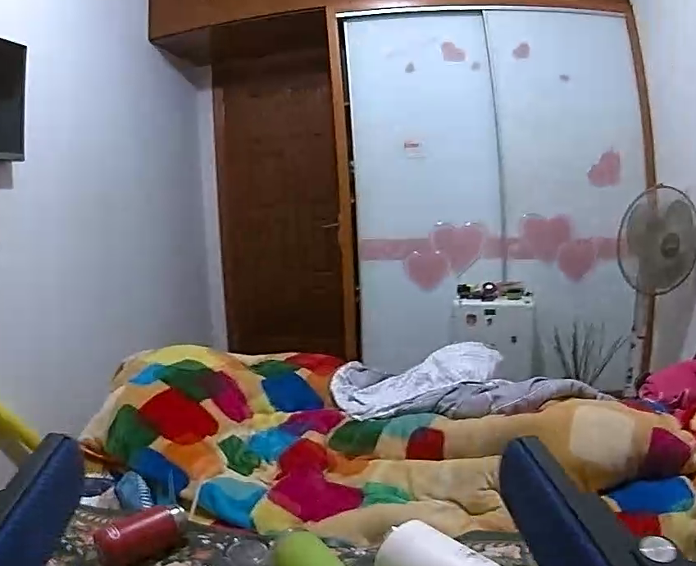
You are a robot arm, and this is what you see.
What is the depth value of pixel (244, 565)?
449 mm.
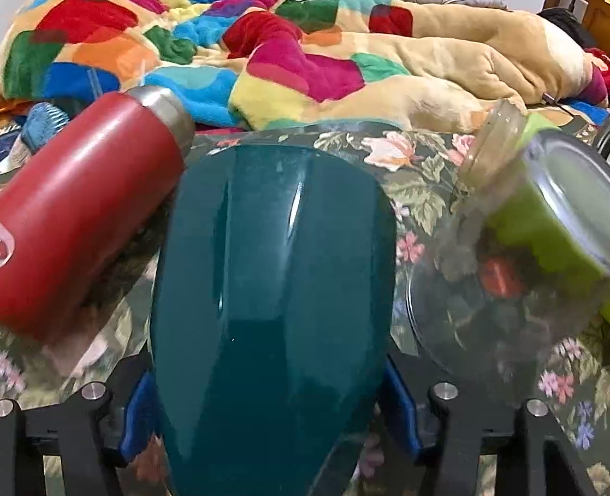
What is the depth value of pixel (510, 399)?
116 mm.
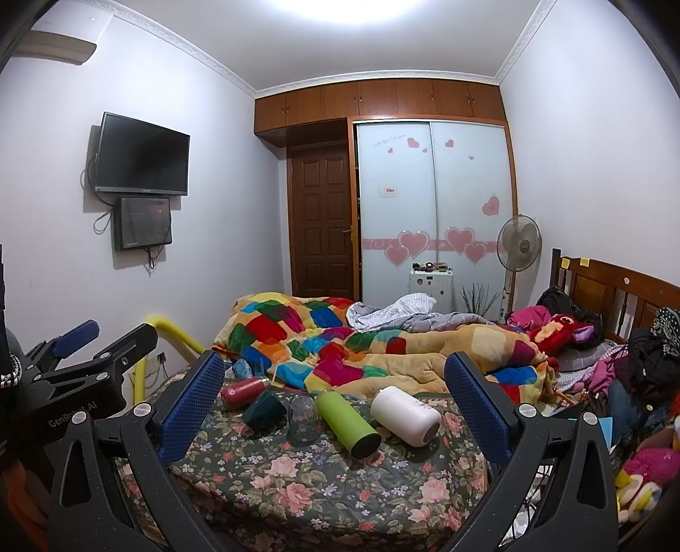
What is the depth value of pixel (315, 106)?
2163 mm.
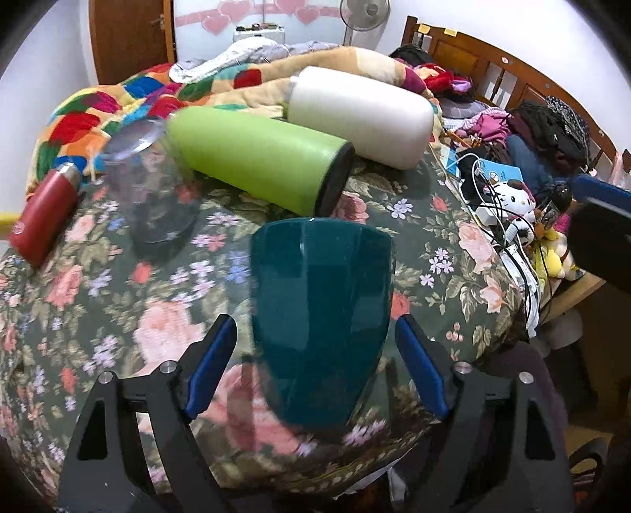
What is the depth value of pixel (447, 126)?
770 mm.
